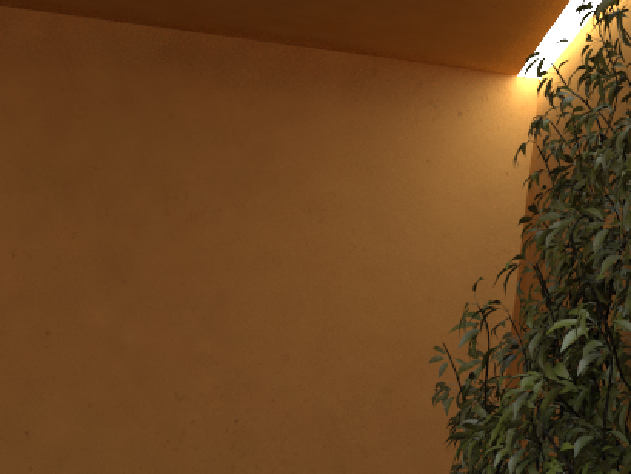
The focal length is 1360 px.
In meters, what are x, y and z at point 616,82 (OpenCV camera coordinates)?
(0.76, -0.39, 3.43)

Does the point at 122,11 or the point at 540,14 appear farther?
the point at 122,11

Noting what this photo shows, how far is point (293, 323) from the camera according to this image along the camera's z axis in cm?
725

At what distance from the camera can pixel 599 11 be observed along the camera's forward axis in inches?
121

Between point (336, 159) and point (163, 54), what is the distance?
1.04 metres

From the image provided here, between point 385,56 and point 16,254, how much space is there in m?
2.18

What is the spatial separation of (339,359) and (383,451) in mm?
544

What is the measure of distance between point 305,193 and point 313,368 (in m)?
0.93

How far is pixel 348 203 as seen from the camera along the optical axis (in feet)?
23.9

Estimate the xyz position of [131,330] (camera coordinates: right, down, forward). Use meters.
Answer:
(-0.95, 0.49, 7.26)

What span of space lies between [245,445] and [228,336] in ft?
1.91

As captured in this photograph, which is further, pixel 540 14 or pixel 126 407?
pixel 126 407

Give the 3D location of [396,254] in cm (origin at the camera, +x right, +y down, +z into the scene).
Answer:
(43, 9, 726)

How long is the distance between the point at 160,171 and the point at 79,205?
0.45 m

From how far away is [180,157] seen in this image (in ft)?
24.0

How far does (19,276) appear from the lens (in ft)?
23.9

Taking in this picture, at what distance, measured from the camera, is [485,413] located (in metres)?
3.58

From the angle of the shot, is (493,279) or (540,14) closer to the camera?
(540,14)

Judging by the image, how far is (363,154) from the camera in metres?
7.29

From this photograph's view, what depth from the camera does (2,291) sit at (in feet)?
23.9

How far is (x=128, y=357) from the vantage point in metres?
7.25
